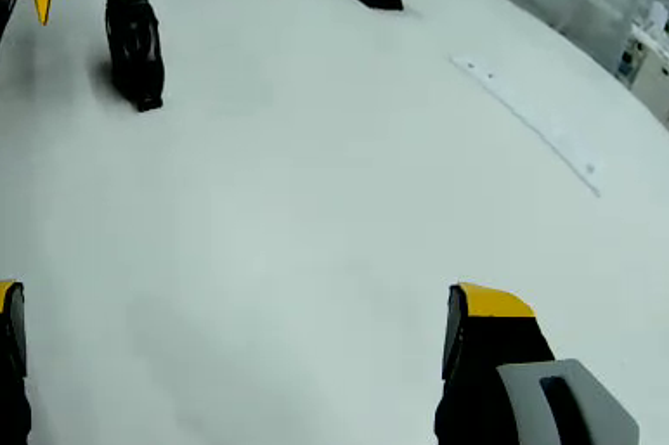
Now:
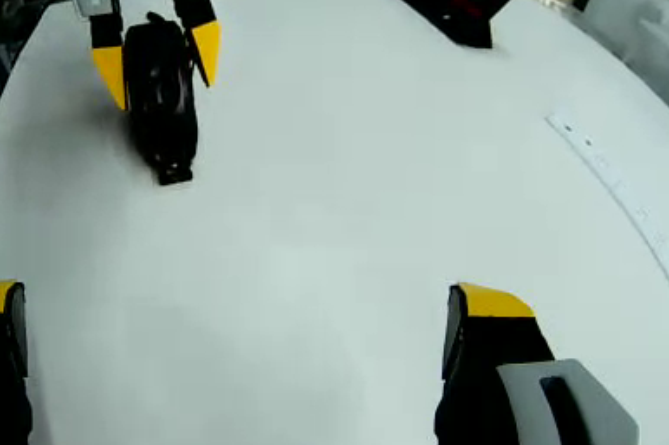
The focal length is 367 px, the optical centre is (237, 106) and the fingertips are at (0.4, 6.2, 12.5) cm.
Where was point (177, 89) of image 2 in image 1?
[149, 39]
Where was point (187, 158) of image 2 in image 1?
[157, 90]
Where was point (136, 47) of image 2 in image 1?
[117, 8]
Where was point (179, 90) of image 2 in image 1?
[150, 40]
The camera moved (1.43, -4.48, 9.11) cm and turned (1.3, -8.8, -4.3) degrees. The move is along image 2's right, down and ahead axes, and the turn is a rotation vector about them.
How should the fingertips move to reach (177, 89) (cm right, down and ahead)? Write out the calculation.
Match in image 1: (149, 39)
Lens distortion: small
Without the rotation = (149, 39) rotated by (-1.3, 8.8, 4.3) degrees = (212, 45)
Parallax in y = 45 − 89 = -44 px
Pixels from centre = 45 − 106 = -61 px
Depth = (focal length × move down − pixels from centre × move ahead) / parallax = (367 × (-4.48) − (-61) × 9.11) / (-44) = (-1644.16 − (-555.71)) / (-44) = -1088.45 / (-44) = 24.7 cm
Right of the camera = (x − centre x) × depth / focal length = (177 − 237) × 24.7 / 367 = -4.0 cm
Down from the camera = (y − centre y) × depth / focal length = (89 − 106) × 24.7 / 367 = -1.1 cm
Offset = (right, down, depth) − fingertips = (-4.0, -1.1, 24.7) − (0.4, 6.2, 12.5) = (-4.4, -7.3, 12.2) cm
If I closed now, would that point be between the fingertips? no
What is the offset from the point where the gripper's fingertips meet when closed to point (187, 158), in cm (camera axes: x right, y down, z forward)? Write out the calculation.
Match in image 1: (157, 90)
Lens distortion: small
Without the rotation = (157, 90) rotated by (-1.3, 8.8, 4.3) degrees = (216, 95)
Parallax in y = 95 − 158 = -63 px
Pixels from centre = 95 − 106 = -11 px
Depth = (focal length × move down − pixels from centre × move ahead) / parallax = (367 × (-4.48) − (-11) × 9.11) / (-63) = (-1644.16 − (-100.21)) / (-63) = -1543.95 / (-63) = 24.5 cm
Right of the camera = (x − centre x) × depth / focal length = (187 − 237) × 24.5 / 367 = -3.3 cm
Down from the camera = (y − centre y) × depth / focal length = (158 − 106) × 24.5 / 367 = 3.5 cm
Offset = (right, down, depth) − fingertips = (-3.3, 3.5, 24.5) − (0.4, 6.2, 12.5) = (-3.7, -2.7, 12.0) cm
If I closed now, would that point be between the fingertips? no
